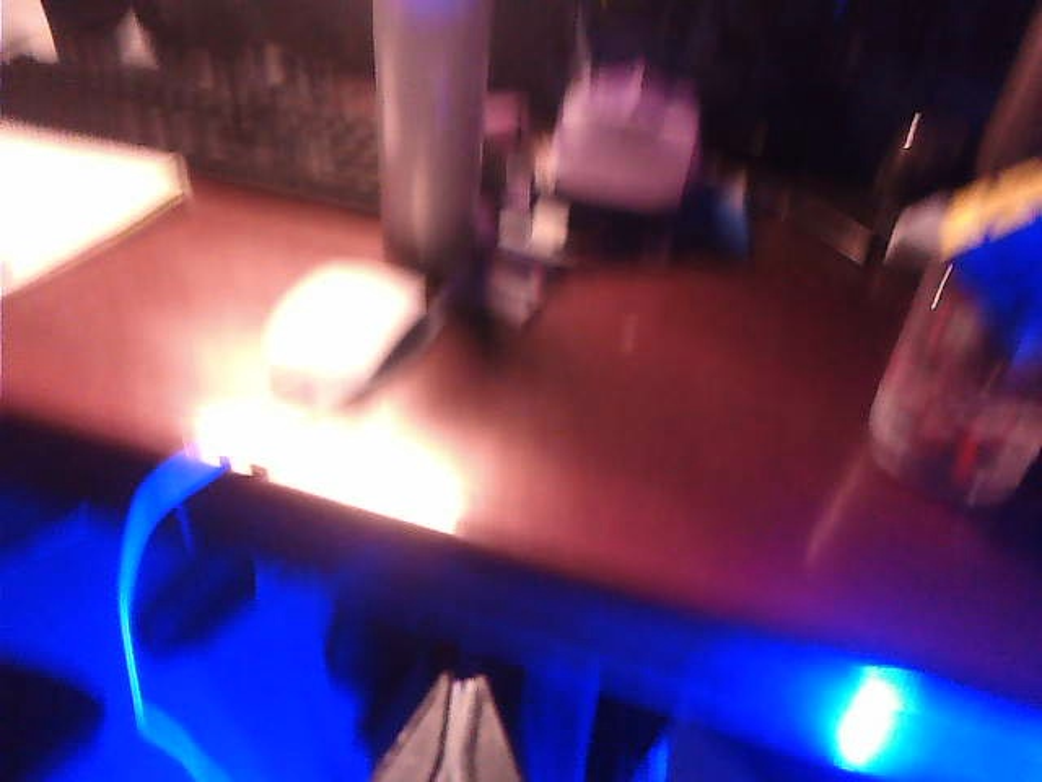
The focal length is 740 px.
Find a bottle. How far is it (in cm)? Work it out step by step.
Position in the image: (429, 132)
Endpoints: (380, 136), (481, 136)
Size in the image = 481 - 380 = 101 px
True size: about 6.2 cm
Depth = focal length * true size / size in the image = 740 * 6.2 / 101 = 45.4 cm
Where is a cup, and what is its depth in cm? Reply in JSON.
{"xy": [961, 391], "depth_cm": 31.6}
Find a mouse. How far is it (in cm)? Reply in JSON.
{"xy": [337, 328], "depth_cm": 39.3}
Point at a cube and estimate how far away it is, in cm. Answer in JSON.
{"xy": [1000, 243], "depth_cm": 29.7}
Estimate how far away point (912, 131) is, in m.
0.653
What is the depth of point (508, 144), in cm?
66.8
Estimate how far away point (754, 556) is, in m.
0.305
